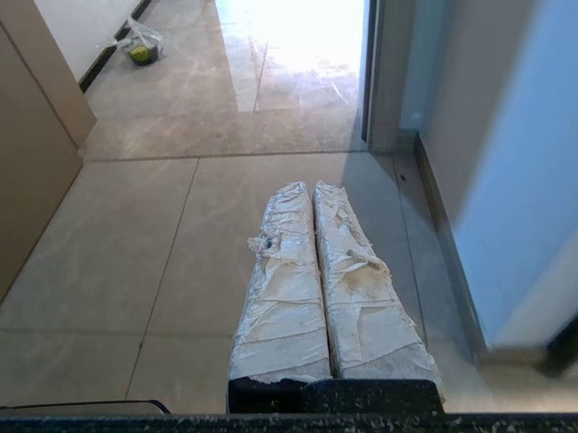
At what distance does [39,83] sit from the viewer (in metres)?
1.103

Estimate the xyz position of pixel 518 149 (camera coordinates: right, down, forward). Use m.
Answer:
(0.352, -0.103, 0.605)

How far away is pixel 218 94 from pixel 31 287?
94.0 centimetres

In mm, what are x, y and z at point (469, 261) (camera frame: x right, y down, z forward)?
(371, 94, 812)

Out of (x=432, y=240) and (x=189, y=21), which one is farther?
(x=189, y=21)

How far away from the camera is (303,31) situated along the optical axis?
1833 mm

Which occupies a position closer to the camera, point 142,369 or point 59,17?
point 142,369

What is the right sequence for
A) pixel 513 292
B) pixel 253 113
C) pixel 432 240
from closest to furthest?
1. pixel 513 292
2. pixel 432 240
3. pixel 253 113

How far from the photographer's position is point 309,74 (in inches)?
61.50

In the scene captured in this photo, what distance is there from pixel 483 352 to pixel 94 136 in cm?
138.1

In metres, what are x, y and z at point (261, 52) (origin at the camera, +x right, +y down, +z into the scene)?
(-0.129, -0.736, 1.728)

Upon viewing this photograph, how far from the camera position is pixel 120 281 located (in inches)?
37.65

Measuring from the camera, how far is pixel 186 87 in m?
1.571

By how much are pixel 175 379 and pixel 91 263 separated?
41.5 centimetres

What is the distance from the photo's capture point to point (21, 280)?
982 mm

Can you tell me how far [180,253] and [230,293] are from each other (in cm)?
19.1

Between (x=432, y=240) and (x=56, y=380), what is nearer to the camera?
(x=56, y=380)

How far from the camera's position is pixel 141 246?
1029mm

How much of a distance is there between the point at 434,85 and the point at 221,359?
2.781ft

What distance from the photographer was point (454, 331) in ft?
2.672

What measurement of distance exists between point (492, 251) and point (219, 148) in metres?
0.882

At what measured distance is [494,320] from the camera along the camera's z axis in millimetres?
706

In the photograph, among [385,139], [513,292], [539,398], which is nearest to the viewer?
[513,292]
